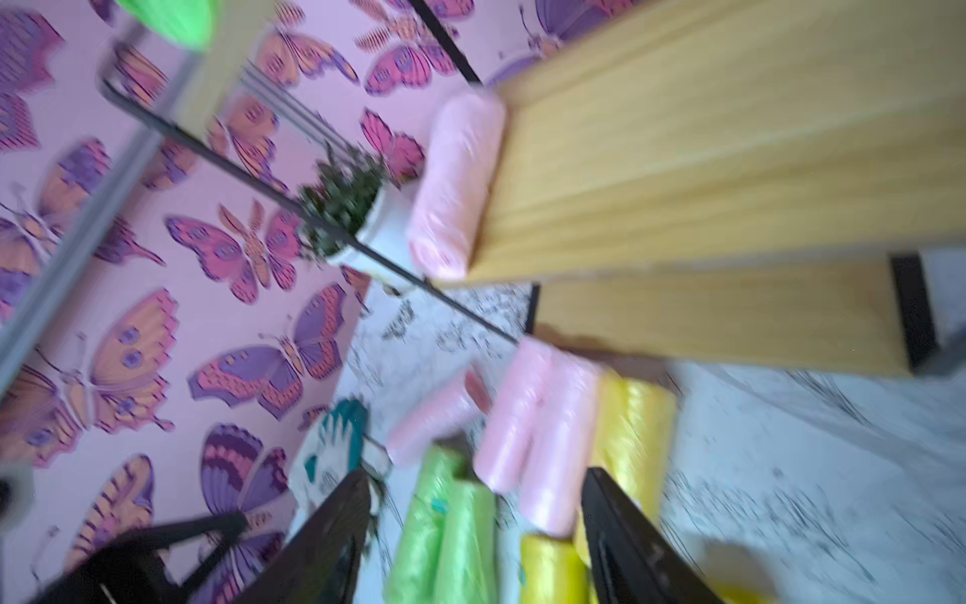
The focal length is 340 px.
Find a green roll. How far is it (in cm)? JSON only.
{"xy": [468, 573], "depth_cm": 30.3}
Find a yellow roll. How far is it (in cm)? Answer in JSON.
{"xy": [639, 407], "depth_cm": 26.1}
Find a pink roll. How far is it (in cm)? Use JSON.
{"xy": [501, 454], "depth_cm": 33.1}
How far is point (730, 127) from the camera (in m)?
0.17
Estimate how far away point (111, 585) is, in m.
0.20
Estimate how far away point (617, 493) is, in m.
0.08
